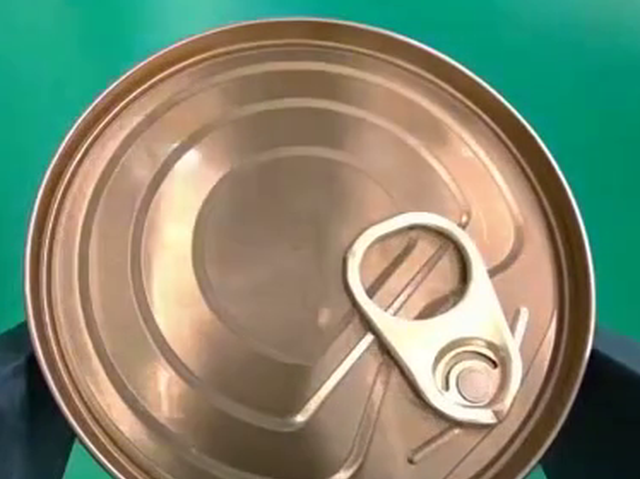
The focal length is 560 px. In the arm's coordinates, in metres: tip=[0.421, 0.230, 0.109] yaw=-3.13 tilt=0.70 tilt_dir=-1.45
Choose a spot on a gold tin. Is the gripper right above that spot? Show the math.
Gold tin: at (308, 283)
Spot straight below the gripper: (308, 327)
Error right in the picture ≈ 0.000 m
Error up in the picture ≈ 0.002 m
Picture right, in the arm's axes = (cos(yaw), sin(yaw)) = (cos(-3.13), sin(-3.13)) = (-1.000, -0.012)
Picture up, in the arm's axes = (-sin(yaw), cos(yaw)) = (0.012, -1.000)
Move = error right * picture right + error up * picture up = 0.000 * (-1.000, -0.012) + 0.002 * (0.012, -1.000) = (0.000, -0.002) m
New position = tip + move = (0.421, 0.230) + (0.000, -0.002) = (0.421, 0.228) m
Distance to move = sqrt(0.000^2 + (-0.002)^2) = 0.002 m
Lined up (within 0.02 m)? 0.002 < 0.02, so yes
